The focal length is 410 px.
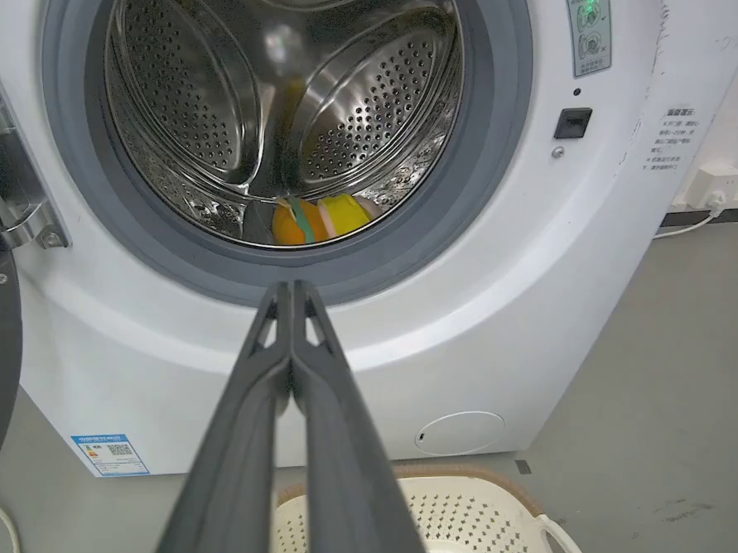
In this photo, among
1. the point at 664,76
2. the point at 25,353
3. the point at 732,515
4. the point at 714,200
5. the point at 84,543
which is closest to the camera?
the point at 664,76

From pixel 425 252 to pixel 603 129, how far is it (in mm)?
161

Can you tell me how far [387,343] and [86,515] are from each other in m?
0.487

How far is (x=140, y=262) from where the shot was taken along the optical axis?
0.331 metres

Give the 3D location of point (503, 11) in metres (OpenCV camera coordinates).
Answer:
(0.083, -0.166, 0.263)

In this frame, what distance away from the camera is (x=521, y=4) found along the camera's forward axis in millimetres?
266

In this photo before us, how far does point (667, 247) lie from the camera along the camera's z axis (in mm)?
1068

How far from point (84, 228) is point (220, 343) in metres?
0.174

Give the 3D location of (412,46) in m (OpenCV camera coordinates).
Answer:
(0.063, -0.342, 0.612)

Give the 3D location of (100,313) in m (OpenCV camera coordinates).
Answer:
(-0.254, 0.036, 0.347)

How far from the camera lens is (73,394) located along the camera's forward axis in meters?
0.393

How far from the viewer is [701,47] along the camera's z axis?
0.286 m

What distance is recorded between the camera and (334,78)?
0.619 metres

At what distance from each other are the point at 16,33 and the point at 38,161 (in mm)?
88

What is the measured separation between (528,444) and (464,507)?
0.549 ft

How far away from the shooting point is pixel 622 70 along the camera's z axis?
30.2 centimetres

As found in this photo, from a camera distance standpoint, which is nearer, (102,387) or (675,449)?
(102,387)

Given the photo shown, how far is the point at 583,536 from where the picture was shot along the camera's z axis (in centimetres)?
56.3

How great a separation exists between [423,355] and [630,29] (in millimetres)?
310

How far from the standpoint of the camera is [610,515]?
0.587 meters

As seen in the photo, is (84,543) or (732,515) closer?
(84,543)

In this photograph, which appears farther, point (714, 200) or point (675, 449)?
point (714, 200)

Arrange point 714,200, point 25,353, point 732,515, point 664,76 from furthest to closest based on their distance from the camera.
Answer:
point 714,200 → point 732,515 → point 25,353 → point 664,76
